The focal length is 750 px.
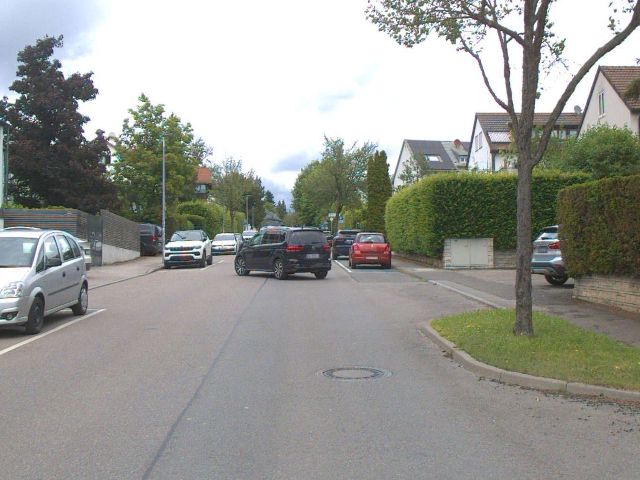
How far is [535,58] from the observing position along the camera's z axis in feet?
31.2

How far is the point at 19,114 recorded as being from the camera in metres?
48.8

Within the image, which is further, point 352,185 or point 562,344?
point 352,185

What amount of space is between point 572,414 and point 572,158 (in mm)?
28030

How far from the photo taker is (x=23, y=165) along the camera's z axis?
149 feet

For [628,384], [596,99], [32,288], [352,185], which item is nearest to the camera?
[628,384]

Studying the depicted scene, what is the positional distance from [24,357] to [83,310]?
4630 mm

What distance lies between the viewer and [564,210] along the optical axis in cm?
1600

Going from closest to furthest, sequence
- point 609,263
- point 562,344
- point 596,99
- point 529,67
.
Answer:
point 562,344 < point 529,67 < point 609,263 < point 596,99

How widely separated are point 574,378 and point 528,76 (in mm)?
4141

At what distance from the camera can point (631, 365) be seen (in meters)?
7.76

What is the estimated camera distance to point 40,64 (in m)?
48.6

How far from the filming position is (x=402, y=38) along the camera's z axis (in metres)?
10.3

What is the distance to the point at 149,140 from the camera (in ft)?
178

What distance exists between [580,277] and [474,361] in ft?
27.6

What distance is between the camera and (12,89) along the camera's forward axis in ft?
160

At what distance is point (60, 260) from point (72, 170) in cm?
3544

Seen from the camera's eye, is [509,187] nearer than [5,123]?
Yes

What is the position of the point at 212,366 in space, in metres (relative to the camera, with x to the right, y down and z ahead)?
(-1.24, 1.40, 8.78)

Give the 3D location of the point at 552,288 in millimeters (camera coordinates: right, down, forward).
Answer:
(5847, 1162, 18842)

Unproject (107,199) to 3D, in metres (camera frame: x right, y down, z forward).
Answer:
(-13.33, -2.40, 47.59)

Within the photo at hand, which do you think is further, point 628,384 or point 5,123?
point 5,123

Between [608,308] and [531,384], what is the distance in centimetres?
713
